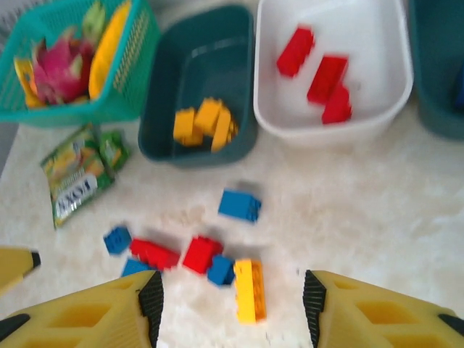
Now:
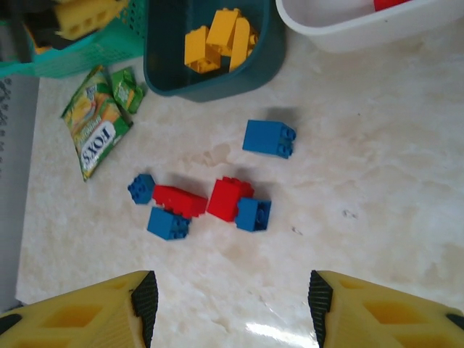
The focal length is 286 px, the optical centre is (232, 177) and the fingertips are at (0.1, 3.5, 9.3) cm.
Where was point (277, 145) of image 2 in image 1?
[246, 212]
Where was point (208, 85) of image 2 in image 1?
[193, 157]
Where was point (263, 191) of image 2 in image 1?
[231, 249]
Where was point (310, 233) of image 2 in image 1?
[269, 287]
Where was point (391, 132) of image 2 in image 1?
[332, 210]
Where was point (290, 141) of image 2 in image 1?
[256, 210]
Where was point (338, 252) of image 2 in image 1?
[292, 305]
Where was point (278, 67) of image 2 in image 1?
[249, 150]
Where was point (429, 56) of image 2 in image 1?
[358, 158]
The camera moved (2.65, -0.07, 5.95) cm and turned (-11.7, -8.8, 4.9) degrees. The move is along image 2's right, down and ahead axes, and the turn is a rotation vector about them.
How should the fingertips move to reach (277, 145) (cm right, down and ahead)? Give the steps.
Same point in image 1: (246, 212)
Lens distortion: small, but there's too little parallax to triangulate reliably
Estimated depth ~ 26.9 cm
Right of the camera = (x - centre x) * depth / focal length = (277 - 232) * 26.9 / 286 = 4.2 cm
Down from the camera = (y - centre y) * depth / focal length = (145 - 177) * 26.9 / 286 = -3.0 cm
Offset = (right, down, depth) - fingertips = (4.2, -3.0, 26.9) - (0.1, 3.5, 9.3) = (4.1, -6.5, 17.6) cm
Would closing now pinch that exact spot? no
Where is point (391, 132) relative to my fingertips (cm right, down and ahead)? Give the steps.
Same point in image 1: (332, 210)
Lens distortion: small
With the camera's turn undone = (332, 210) rotated by (11.7, 8.8, -4.9) degrees = (385, 140)
Shift in y = 140 - 132 = 8 px, too small to triangulate
Estimated depth ~ 24.5 cm
Right of the camera ~ 13.8 cm
Down from the camera ~ -3.9 cm
Offset = (right, down, depth) - fingertips = (13.8, -3.9, 24.5) - (0.1, 3.5, 9.3) = (13.7, -7.4, 15.2) cm
Would closing now pinch that exact spot? no
